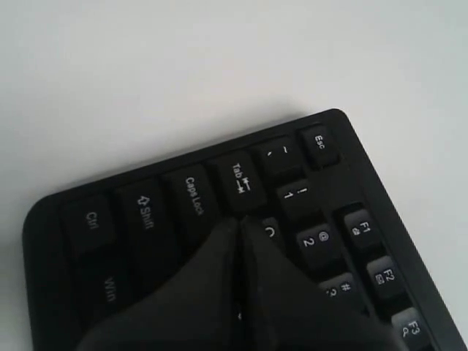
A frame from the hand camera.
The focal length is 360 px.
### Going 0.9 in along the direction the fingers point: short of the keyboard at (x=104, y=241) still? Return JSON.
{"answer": false}

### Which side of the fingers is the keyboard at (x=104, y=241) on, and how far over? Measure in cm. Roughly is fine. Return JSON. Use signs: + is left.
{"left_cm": 5}

